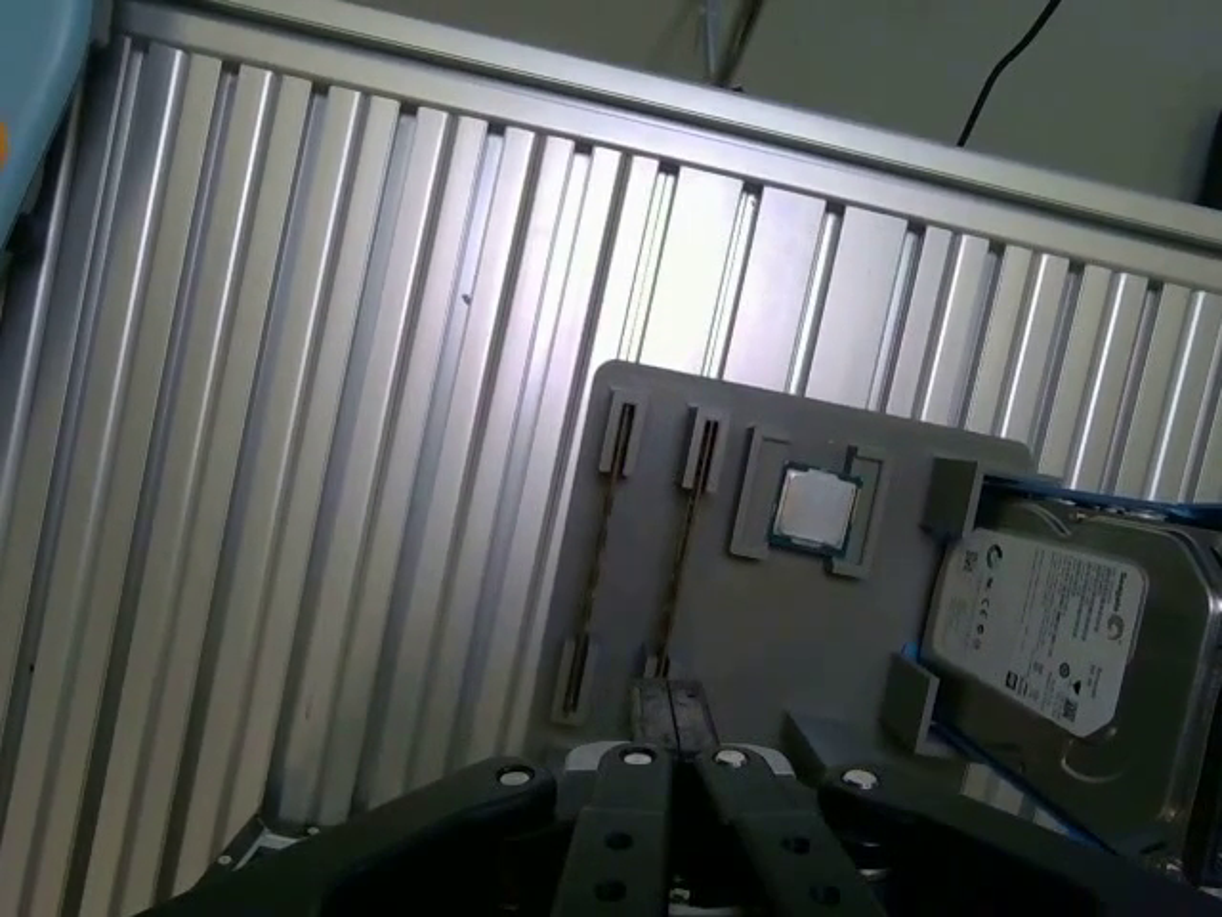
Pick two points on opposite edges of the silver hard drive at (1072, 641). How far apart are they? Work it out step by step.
Actual size ≈ 10.3 cm
Edges: (1068, 818), (1076, 507)
Apparent size = √((1076 − 1068)² + (818 − 507)²) = 311 px
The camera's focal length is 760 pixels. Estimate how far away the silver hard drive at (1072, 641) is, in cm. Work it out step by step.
Distance = focal length × actual size ÷ apparent size = 760 × 10.3 ÷ 311 = 25.2 cm
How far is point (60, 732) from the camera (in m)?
0.344
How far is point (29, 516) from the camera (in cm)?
33.6
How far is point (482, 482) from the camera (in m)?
0.343
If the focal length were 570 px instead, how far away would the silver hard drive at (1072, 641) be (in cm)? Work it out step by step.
Distance = focal length × actual size ÷ apparent size = 570 × 10.3 ÷ 311 = 18.9 cm
